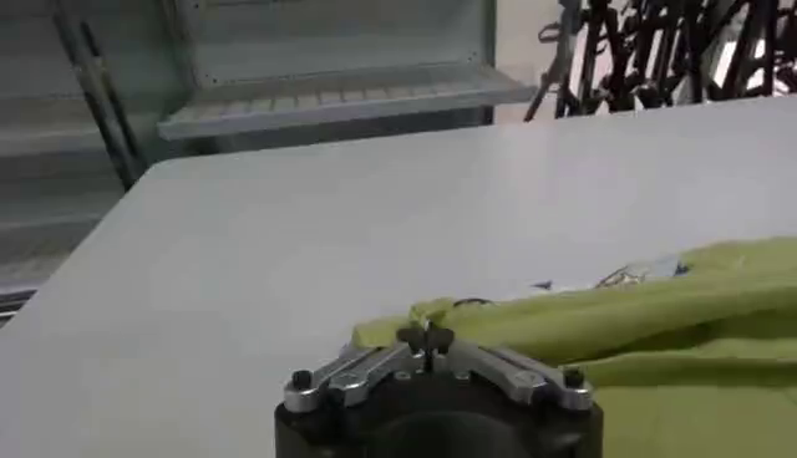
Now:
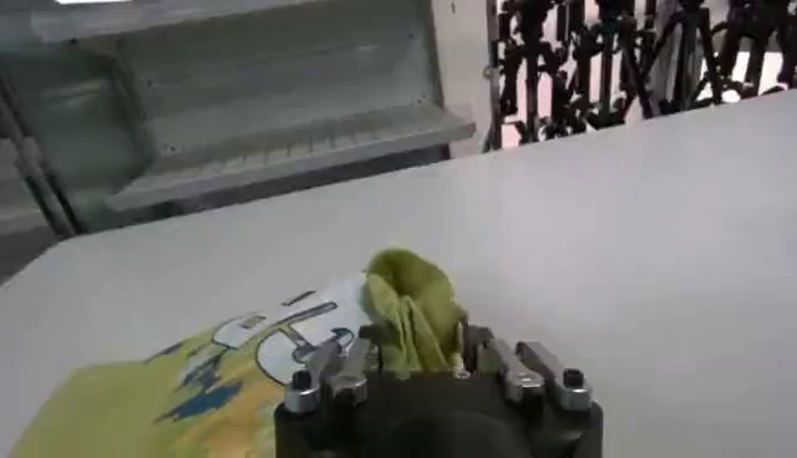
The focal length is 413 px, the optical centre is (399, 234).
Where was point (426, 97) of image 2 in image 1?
[477, 55]
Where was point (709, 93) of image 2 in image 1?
[759, 81]
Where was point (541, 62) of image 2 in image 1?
[603, 30]
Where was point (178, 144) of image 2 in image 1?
[220, 77]
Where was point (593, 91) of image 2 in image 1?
[650, 66]
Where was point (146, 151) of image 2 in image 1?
[188, 79]
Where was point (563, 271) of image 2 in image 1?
[723, 237]
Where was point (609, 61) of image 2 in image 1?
[672, 36]
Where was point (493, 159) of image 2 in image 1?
[593, 124]
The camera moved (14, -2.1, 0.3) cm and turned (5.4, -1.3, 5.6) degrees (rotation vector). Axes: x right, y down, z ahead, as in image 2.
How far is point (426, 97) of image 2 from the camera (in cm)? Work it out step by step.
Same point in image 1: (477, 55)
Lens distortion: small
With the camera's turn undone = (477, 55) rotated by (-5.4, 1.3, -5.6) degrees = (468, 92)
Parallax in x = 468 - 426 = 42 px
Pixels from centre = 468 - 399 = 69 px
Depth = (focal length * move right - pixels from centre * move ahead) / parallax = (413 * 14 - 69 * 0.3) / 42 = (5782 - 20.7) / 42 = 5761.3 / 42 = 137.2 cm
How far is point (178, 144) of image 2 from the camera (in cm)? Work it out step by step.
Same point in image 1: (220, 77)
Lens distortion: small
With the camera's turn undone = (220, 77) rotated by (-5.4, 1.3, -5.6) degrees = (224, 138)
Parallax in x = 224 - 178 = 46 px
Pixels from centre = 224 - 399 = -175 px
Depth = (focal length * move right - pixels from centre * move ahead) / parallax = (413 * 14 - (-175) * 0.3) / 46 = (5782 - (-52.5)) / 46 = 5834.5 / 46 = 126.8 cm
